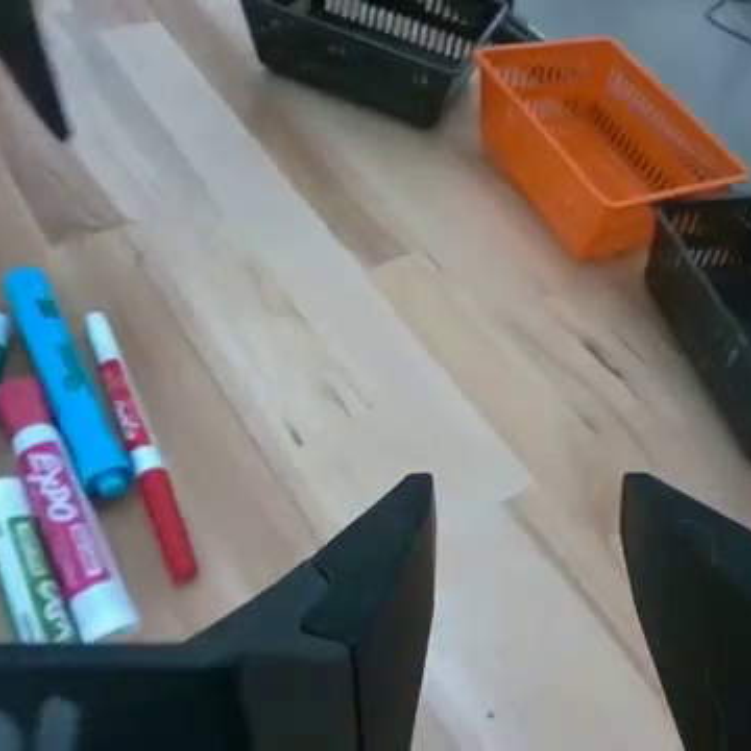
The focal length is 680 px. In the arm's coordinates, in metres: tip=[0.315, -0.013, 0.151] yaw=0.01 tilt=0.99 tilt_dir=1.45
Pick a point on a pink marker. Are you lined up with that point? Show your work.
Pink marker: pixel (97, 595)
Going straight down, the gripper lands at: (394, 694)
Error right in the image ≈ -0.107 m
Error up in the image ≈ 0.024 m
Image right, in the arm's axes = (cos(yaw), sin(yaw)) = (cos(0.01), sin(0.01)) = (1.000, 0.010)
Image up, in the arm's axes = (-sin(yaw), cos(yaw)) = (-0.010, 1.000)
Move = error right × image right + error up × image up = -0.107 × (1.000, 0.010) + 0.024 × (-0.010, 1.000) = (-0.107, 0.023) m
Goal = tip + move = (0.315, -0.013) + (-0.107, 0.023) = (0.208, 0.010) m
Length of the move = √((-0.107)² + 0.023²) = 0.109 m
Lined up (within 0.02 m)? 0.109 ≥ 0.02, so no
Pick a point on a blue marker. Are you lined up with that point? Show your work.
Blue marker: pixel (101, 462)
Going straight down, the gripper lands at: (394, 694)
Error right in the image ≈ -0.120 m
Error up in the image ≈ 0.075 m
Image right, in the arm's axes = (cos(yaw), sin(yaw)) = (cos(0.01), sin(0.01)) = (1.000, 0.010)
Image up, in the arm's axes = (-sin(yaw), cos(yaw)) = (-0.010, 1.000)
Move = error right × image right + error up × image up = -0.120 × (1.000, 0.010) + 0.075 × (-0.010, 1.000) = (-0.121, 0.074) m
Goal = tip + move = (0.315, -0.013) + (-0.121, 0.074) = (0.194, 0.061) m
Length of the move = √((-0.121)² + 0.074²) = 0.142 m
Lined up (within 0.02 m)? 0.142 ≥ 0.02, so no
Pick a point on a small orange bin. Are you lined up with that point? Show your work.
Small orange bin: pixel (597, 142)
Going straight down, the gripper lands at: (394, 694)
Error right in the image ≈ 0.121 m
Error up in the image ≈ 0.366 m
Image right, in the arm's axes = (cos(yaw), sin(yaw)) = (cos(0.01), sin(0.01)) = (1.000, 0.010)
Image up, in the arm's axes = (-sin(yaw), cos(yaw)) = (-0.010, 1.000)
Move = error right × image right + error up × image up = 0.121 × (1.000, 0.010) + 0.366 × (-0.010, 1.000) = (0.117, 0.367) m
Goal = tip + move = (0.315, -0.013) + (0.117, 0.367) = (0.432, 0.354) m
Length of the move = √(0.117² + 0.367²) = 0.385 m
Lined up (within 0.02 m)? 0.385 ≥ 0.02, so no
